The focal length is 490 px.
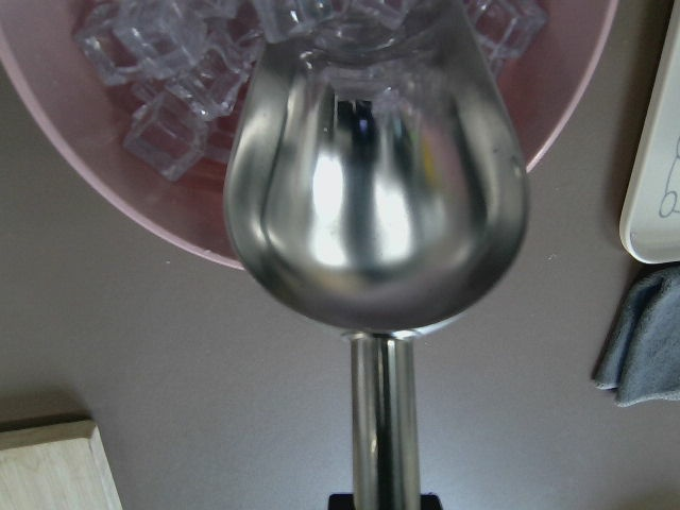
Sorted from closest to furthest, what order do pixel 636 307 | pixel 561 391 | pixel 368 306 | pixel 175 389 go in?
pixel 368 306 < pixel 175 389 < pixel 636 307 < pixel 561 391

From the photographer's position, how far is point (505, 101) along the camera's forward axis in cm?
20.8

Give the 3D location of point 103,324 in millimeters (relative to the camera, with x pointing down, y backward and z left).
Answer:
(40, -278, 135)

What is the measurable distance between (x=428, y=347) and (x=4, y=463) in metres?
0.266

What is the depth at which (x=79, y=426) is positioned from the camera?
0.960ft

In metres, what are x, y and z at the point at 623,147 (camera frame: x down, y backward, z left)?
(-0.067, -0.308, -0.177)

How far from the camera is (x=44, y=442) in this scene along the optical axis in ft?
0.925

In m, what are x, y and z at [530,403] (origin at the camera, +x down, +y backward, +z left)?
(0.117, -0.383, -0.148)

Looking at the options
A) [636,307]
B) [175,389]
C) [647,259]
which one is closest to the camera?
[175,389]

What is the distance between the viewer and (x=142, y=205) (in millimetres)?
168

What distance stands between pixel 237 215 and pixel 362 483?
75 mm

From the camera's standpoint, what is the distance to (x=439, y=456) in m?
0.385

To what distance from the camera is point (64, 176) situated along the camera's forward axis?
9.53 inches

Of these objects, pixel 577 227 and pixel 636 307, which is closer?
pixel 577 227

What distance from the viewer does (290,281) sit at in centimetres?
12.6

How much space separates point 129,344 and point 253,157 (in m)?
0.196

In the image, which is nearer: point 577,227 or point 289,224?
point 289,224

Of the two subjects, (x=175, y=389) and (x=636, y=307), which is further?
(x=636, y=307)

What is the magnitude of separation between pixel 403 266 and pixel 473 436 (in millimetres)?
311

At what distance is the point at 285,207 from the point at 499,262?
59 mm

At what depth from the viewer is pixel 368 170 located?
0.416 feet

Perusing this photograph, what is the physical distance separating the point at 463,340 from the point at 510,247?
223mm

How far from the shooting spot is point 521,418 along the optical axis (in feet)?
1.273
